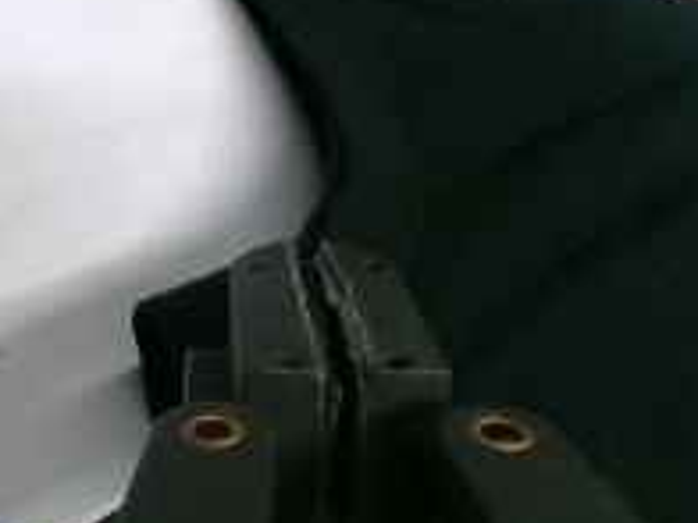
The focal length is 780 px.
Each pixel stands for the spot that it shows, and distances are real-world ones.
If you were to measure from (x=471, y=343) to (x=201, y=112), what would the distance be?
0.279 ft

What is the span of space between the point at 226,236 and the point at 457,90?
106 millimetres

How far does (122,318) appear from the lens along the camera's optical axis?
0.14 metres

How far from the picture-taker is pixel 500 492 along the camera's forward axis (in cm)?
6.6

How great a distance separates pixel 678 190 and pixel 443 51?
0.347ft

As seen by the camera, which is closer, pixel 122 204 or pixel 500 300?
pixel 122 204

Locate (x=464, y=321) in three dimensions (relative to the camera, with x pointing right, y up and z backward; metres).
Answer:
(0.027, -0.014, -0.190)

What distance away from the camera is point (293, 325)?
3.42 inches

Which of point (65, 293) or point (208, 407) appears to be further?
point (65, 293)

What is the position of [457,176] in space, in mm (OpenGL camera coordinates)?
(28, 23, -215)

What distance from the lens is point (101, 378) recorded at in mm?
134

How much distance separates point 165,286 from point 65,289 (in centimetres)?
2.1

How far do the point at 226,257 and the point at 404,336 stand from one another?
0.09m

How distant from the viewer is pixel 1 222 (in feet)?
0.45

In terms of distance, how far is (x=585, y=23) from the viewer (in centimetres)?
31.8

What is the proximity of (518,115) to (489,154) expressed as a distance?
0.03 m

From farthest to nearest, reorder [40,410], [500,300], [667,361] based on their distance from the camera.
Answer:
[667,361] > [500,300] > [40,410]

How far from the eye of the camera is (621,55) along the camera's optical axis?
316 mm

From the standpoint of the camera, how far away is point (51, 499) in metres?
0.12

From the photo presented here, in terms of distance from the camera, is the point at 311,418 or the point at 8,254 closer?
the point at 311,418

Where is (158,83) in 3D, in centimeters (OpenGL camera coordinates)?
(-4.5, 4.2, -17.6)

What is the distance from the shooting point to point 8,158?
0.14 m

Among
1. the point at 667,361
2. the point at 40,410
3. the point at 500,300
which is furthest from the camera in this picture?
the point at 667,361
